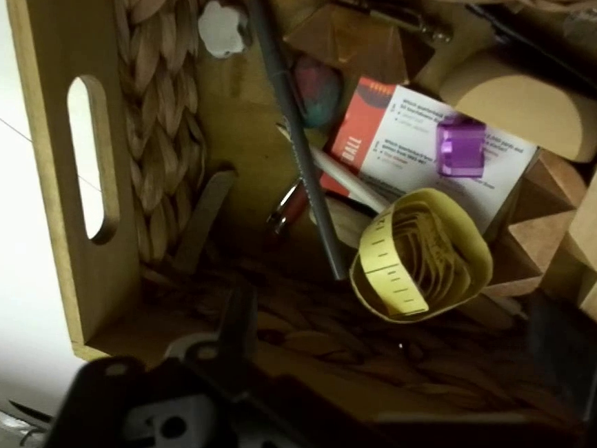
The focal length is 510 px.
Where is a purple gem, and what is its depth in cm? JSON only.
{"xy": [461, 148], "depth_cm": 23.2}
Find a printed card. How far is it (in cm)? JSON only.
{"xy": [401, 138], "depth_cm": 25.3}
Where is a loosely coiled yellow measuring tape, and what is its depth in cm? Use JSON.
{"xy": [386, 265], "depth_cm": 22.9}
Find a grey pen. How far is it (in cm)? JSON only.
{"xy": [302, 151], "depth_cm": 25.3}
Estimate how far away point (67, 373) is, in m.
0.45
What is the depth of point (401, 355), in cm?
25.5
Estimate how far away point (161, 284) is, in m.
0.28
